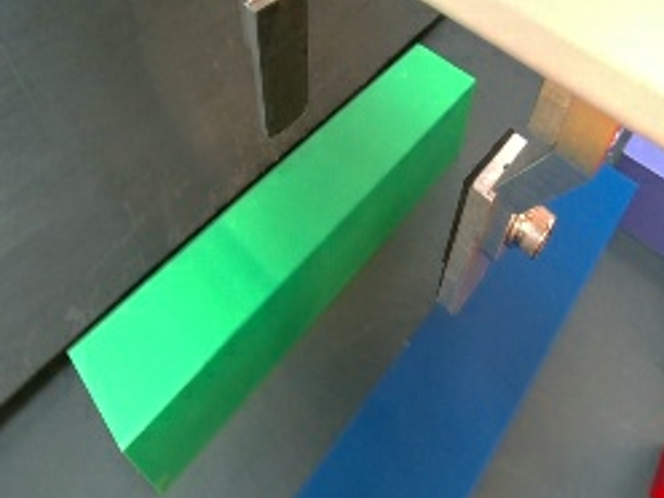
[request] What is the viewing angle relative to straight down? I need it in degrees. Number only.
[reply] 40
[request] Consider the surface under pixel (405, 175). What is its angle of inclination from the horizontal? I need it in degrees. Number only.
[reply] 90
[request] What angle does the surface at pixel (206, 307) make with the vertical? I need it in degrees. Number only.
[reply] 90
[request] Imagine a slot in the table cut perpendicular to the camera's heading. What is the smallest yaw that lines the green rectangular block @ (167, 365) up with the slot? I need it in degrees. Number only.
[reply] 46
